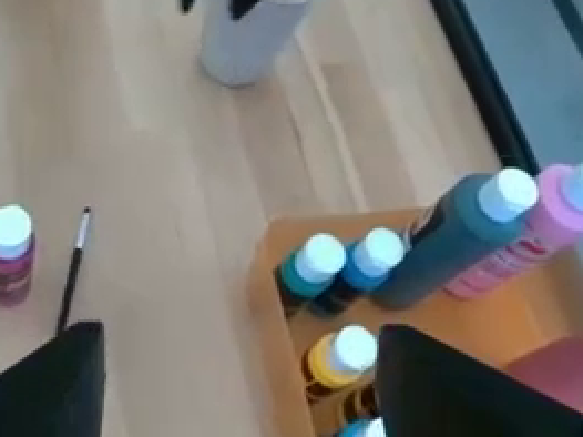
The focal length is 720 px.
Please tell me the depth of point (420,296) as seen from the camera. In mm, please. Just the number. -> 557
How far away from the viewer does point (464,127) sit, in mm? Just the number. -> 694
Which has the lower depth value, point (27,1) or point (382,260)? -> point (382,260)
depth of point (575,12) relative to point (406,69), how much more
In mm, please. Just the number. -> 1556
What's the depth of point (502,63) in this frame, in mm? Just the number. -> 2041
